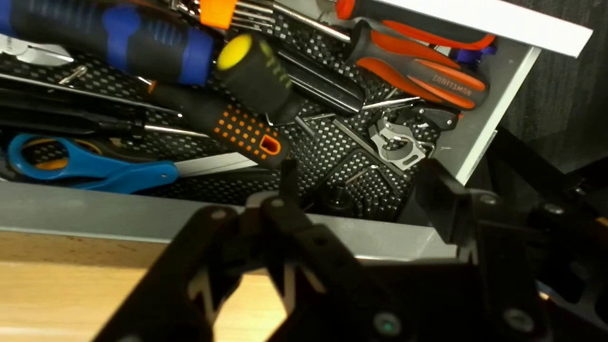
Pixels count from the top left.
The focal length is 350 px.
Is the camera more than 50 centimeters away from the screwdriver @ 256,76? Write 1 for yes and 0 for no.
Answer:
0
How far does the surface at 553,139 sit from the orange-dotted handle @ 242,133?
Answer:
128.6 centimeters
How far away does the surface at 553,139 sit from the point where this was shot?
Answer:
118.3 centimeters
Could you estimate how far the surface at 402,35 is from the camera?
Answer:
22.8 centimeters
Looking at this photo, what's the depth of the surface at 60,204?
Answer:
20.5 centimeters
Depth reading at the orange-dotted handle @ 242,133?
Answer:
25.3 centimeters
